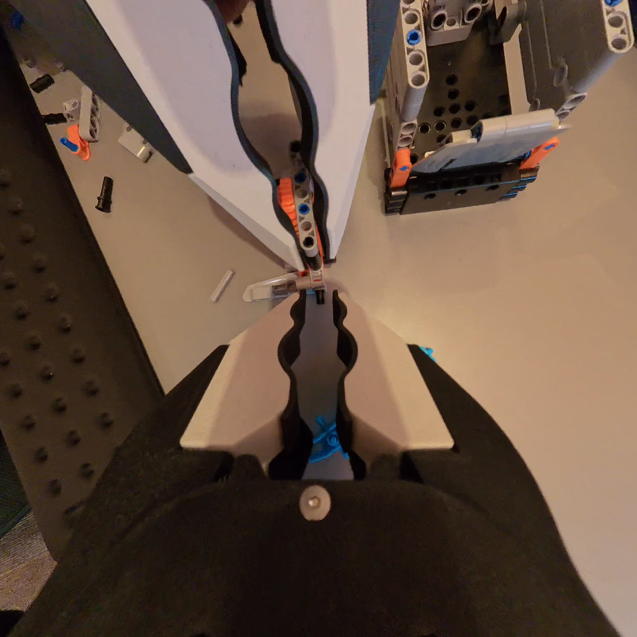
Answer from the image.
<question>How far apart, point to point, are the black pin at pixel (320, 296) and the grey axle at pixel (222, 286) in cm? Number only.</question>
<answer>6.5</answer>
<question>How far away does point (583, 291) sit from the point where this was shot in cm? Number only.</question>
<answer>15.3</answer>
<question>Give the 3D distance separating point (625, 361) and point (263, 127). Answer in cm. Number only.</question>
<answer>26.0</answer>
